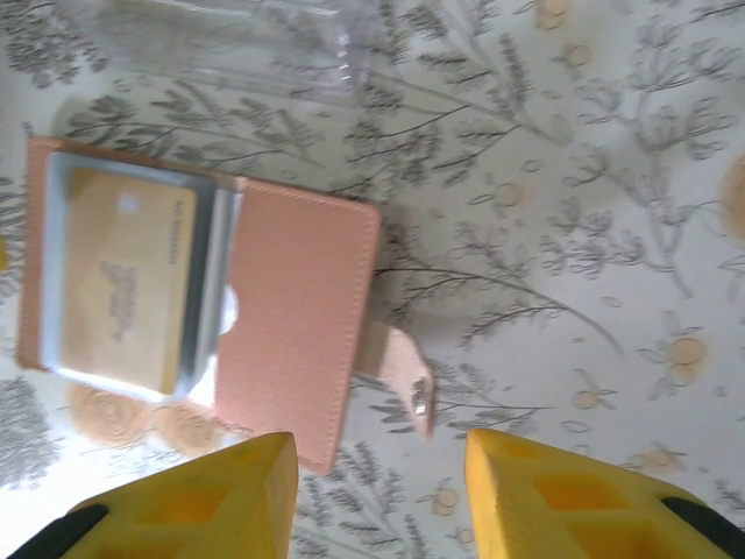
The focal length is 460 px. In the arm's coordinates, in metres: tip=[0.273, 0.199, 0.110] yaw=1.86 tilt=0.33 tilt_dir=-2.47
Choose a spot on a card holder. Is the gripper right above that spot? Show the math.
Card holder: pixel (288, 250)
Where the gripper would land: (405, 344)
Gap right in the image ≈ -0.044 m
Gap up in the image ≈ 0.037 m
Image right, in the arm's axes = (cos(yaw), sin(yaw)) = (cos(1.86), sin(1.86)) = (-0.285, 0.958)
Image up, in the arm's axes = (-sin(yaw), cos(yaw)) = (-0.958, -0.285)
Move = gap right · image right + gap up · image up = -0.044 · (-0.285, 0.958) + 0.037 · (-0.958, -0.285) = (-0.023, -0.053) m
Goal = tip + move = (0.273, 0.199) + (-0.023, -0.053) = (0.250, 0.146) m
Length of the move = √((-0.023)² + (-0.053)²) = 0.058 m
Lined up (within 0.02 m)? 0.058 ≥ 0.02, so no
